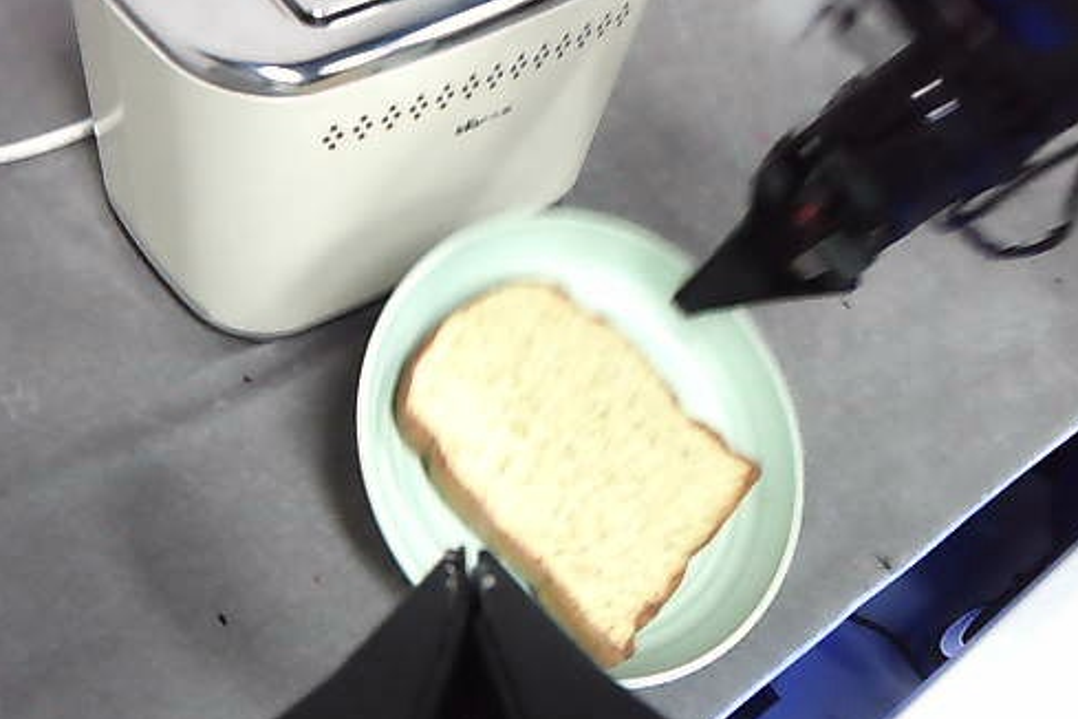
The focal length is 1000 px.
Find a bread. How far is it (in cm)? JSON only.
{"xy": [543, 422], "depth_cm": 44.5}
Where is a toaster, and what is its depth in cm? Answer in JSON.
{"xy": [331, 91], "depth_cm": 36.5}
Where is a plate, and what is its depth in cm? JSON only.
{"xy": [611, 263], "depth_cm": 49.4}
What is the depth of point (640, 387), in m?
0.47
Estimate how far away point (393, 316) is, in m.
0.44
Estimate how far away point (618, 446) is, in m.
0.45
